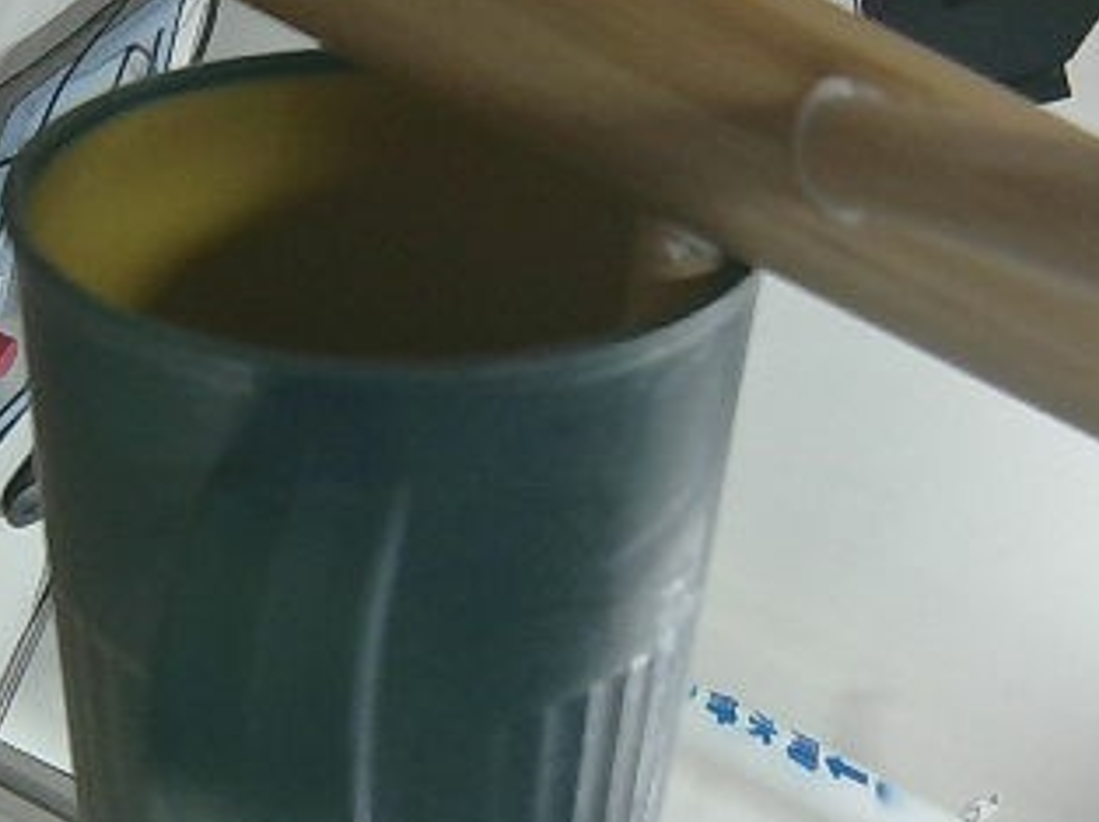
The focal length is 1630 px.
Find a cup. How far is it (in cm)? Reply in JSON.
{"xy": [383, 442], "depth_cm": 13.6}
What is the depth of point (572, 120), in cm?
15.0
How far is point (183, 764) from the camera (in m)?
0.128
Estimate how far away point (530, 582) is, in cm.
14.9
